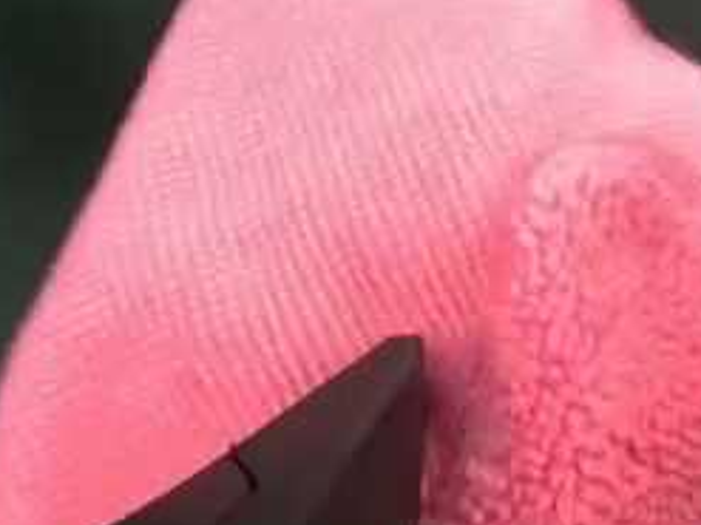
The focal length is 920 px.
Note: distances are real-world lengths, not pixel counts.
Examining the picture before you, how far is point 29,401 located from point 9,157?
63 mm

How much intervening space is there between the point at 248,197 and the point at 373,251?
1.9 centimetres

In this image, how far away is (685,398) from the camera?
108mm

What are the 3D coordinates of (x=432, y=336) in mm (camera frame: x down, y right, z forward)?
(9, 11, 114)

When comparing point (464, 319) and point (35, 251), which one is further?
point (35, 251)

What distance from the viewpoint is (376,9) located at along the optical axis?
0.133 metres

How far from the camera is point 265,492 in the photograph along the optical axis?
71 mm

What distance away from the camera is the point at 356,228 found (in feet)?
0.397

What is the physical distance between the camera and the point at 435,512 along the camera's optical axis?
10.7 centimetres

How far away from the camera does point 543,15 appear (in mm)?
128

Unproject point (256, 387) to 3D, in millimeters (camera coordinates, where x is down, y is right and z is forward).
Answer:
(15, -11, 118)

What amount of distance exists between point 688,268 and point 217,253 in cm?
6.1

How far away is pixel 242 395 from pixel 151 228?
0.027m

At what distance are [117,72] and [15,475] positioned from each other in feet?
0.271

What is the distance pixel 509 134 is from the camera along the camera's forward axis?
0.120 metres

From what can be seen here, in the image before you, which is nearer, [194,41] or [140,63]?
[194,41]

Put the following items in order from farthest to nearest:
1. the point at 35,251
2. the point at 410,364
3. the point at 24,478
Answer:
the point at 35,251, the point at 24,478, the point at 410,364

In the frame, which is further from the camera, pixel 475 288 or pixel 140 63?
pixel 140 63

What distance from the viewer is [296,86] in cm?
13.1

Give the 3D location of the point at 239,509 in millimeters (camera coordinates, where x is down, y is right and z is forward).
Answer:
(17, -7, 68)

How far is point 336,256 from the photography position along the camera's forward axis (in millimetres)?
120

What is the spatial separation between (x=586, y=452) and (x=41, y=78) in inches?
4.86

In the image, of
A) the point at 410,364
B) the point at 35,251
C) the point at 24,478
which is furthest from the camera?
the point at 35,251
